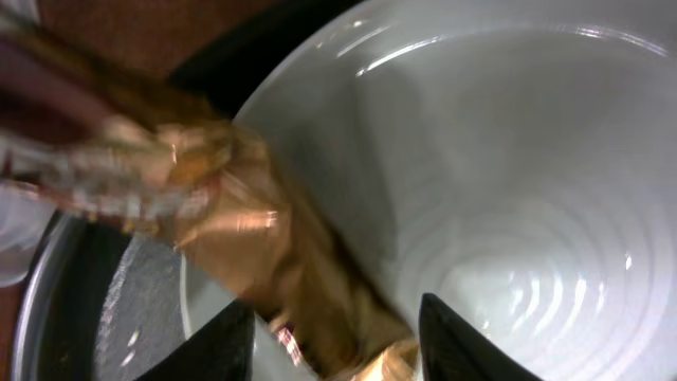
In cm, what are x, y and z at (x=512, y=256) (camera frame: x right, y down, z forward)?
(5.9, 2.2, 11.6)

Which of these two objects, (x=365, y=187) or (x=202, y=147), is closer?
(x=202, y=147)

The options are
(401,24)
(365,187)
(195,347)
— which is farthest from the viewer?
(365,187)

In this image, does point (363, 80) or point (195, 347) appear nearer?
point (195, 347)

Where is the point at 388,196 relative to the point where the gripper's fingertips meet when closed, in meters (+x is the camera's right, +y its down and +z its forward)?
(0.017, -0.032, 0.017)

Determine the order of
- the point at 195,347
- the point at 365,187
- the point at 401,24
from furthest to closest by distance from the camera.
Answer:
the point at 365,187, the point at 401,24, the point at 195,347

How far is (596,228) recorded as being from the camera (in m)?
0.111

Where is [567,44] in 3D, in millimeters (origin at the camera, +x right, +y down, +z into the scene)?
(63, -40, 93)

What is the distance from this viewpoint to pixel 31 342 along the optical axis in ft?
0.401

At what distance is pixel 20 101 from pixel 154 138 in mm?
25

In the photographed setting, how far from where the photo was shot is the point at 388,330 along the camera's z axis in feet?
0.341

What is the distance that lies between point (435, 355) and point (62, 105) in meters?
0.095

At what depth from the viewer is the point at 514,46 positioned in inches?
3.73

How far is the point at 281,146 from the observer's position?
0.103 metres

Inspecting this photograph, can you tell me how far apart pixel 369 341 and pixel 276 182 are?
0.177 ft

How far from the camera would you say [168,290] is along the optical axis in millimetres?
128

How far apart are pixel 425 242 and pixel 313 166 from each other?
46 mm

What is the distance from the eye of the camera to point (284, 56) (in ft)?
0.318

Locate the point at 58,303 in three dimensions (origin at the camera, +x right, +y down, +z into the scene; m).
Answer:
(-0.101, 0.040, 0.122)

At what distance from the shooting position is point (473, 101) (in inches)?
4.02

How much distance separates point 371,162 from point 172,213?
0.060 meters

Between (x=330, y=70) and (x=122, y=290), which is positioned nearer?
(x=330, y=70)

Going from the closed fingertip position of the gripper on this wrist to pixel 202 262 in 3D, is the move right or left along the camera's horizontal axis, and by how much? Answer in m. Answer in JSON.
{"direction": "left", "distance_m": 0.031}

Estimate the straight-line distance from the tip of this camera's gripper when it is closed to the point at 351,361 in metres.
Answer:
0.015

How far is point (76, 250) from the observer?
0.118 metres

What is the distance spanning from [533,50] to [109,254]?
0.155 metres

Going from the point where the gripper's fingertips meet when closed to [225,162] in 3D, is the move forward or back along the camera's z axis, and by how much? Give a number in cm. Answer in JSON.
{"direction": "back", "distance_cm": 2.0}
